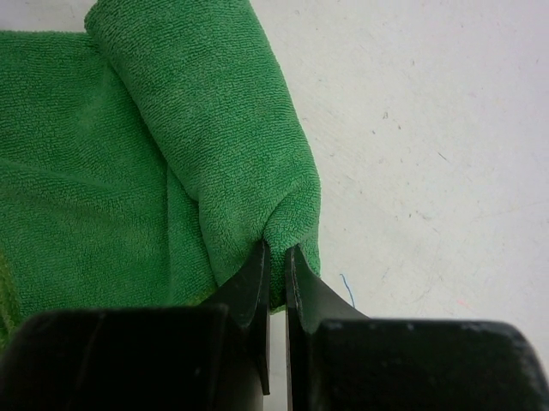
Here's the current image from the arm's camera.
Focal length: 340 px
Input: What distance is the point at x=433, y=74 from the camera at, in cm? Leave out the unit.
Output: 28.9
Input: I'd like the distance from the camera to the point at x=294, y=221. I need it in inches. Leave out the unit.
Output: 5.3
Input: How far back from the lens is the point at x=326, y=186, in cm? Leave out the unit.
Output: 22.0
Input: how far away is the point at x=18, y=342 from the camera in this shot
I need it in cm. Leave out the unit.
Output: 3.3
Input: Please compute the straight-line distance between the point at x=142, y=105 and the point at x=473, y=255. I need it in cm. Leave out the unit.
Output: 26.3
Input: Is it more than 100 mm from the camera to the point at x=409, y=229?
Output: Yes
